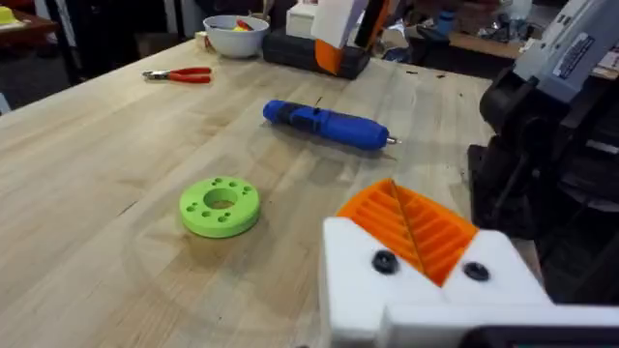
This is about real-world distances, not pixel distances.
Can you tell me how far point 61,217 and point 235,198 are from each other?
0.609ft

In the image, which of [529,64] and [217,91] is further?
[217,91]

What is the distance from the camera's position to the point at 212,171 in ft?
1.546

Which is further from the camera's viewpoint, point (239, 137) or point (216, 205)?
point (239, 137)

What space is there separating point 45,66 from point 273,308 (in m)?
3.632

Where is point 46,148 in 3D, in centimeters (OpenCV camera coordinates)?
(-35.6, -4.0, 48.3)

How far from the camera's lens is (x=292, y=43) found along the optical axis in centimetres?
79.7

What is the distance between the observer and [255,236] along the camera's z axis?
1.256 feet

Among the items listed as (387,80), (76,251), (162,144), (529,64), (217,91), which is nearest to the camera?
(76,251)

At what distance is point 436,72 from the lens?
88.4 centimetres

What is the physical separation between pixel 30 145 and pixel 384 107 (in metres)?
0.575

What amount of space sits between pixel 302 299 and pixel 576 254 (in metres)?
1.713

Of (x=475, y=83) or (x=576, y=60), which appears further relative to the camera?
(x=475, y=83)

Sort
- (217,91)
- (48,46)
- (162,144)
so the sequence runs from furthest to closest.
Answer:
(48,46) → (217,91) → (162,144)

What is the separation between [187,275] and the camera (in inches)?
13.19

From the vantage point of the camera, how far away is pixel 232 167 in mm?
481

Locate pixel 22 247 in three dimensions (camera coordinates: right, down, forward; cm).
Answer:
(-27.8, 6.9, 34.4)

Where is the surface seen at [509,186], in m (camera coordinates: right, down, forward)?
(0.249, 0.010, 0.433)

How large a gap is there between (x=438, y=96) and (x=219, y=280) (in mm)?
628

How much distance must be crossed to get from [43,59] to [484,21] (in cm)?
351.1

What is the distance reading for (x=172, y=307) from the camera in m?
0.307

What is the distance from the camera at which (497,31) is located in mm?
1582

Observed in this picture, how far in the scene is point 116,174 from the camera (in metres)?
0.449
